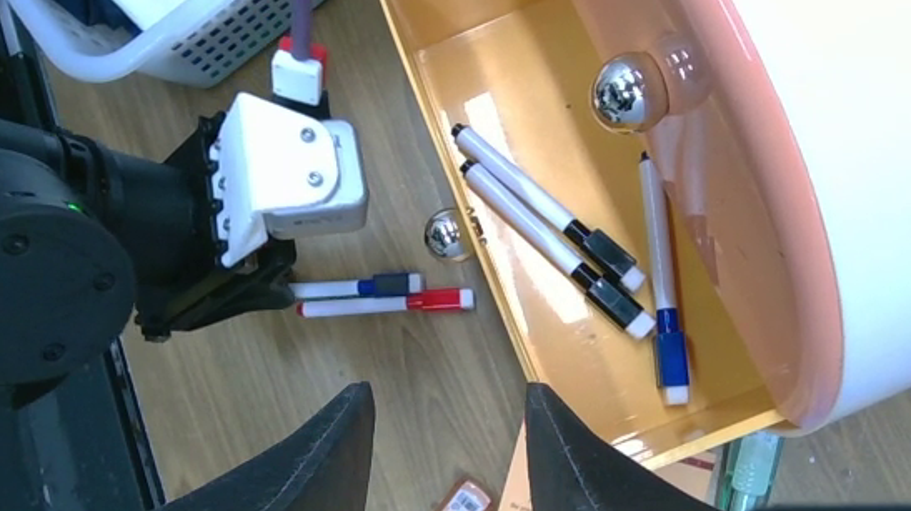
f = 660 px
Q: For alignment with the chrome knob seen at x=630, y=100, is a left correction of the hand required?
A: No.
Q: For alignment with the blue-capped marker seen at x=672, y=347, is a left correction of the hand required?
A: No.
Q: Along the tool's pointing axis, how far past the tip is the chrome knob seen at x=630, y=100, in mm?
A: Approx. 83 mm.
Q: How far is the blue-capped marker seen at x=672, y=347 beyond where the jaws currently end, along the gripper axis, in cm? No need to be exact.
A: About 8 cm along the axis.
